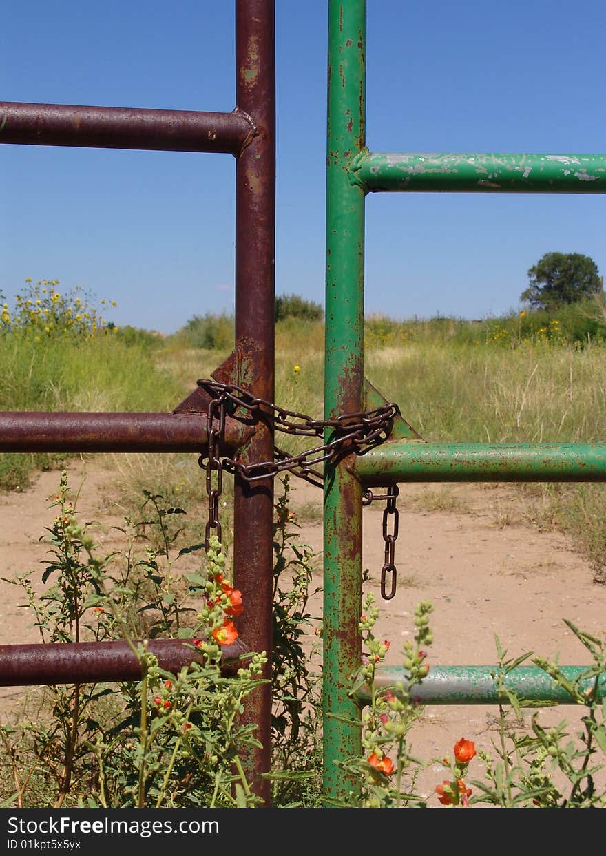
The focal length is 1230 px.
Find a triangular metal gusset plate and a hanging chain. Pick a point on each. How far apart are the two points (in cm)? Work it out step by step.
Triangular metal gusset plate: pixel (398, 419), depth ≈ 163.6 cm
Hanging chain: pixel (297, 464), depth ≈ 160.5 cm
Gap in the image plane ≈ 14.7 cm
Depth gap = 163.6 − 160.5 = 3.1 cm
Distance = √(gap in the image plane² + depth gap²) = √(14.7² + 3.1²) = 15.0 cm
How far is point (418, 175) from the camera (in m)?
1.546
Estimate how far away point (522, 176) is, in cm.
154.6
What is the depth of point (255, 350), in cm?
161.7
